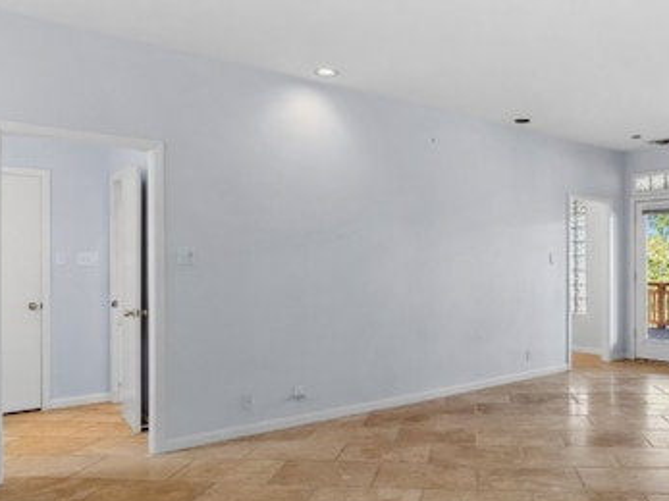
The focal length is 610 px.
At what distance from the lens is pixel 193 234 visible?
14.7ft

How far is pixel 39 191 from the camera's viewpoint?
228 inches

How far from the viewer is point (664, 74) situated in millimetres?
4382

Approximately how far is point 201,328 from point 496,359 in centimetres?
311

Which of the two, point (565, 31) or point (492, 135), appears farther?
point (492, 135)

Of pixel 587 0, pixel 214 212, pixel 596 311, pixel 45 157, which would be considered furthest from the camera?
pixel 596 311

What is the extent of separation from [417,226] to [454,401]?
1651 mm

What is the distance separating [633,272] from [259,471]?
566 cm

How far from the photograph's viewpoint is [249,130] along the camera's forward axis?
15.4 feet

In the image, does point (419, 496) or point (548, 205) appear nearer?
point (419, 496)

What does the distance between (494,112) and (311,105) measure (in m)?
1.87

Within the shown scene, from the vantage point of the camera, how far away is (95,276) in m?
6.06

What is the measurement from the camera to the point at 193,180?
14.7 ft

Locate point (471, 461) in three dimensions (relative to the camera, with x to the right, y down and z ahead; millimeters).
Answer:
(887, 1366, 3779)

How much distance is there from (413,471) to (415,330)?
6.43 ft

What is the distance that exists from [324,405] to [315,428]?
283mm

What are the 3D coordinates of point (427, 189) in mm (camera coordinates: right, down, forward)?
(877, -561, 5598)

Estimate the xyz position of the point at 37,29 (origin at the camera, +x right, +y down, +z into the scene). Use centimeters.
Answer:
(-172, -130, 402)

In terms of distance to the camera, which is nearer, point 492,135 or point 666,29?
point 666,29

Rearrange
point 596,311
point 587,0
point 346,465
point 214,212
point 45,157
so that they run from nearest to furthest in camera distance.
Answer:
point 587,0
point 346,465
point 214,212
point 45,157
point 596,311

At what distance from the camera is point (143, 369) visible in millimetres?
4819

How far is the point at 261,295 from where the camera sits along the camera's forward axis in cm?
471

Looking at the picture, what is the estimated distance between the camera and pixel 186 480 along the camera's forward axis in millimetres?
3741
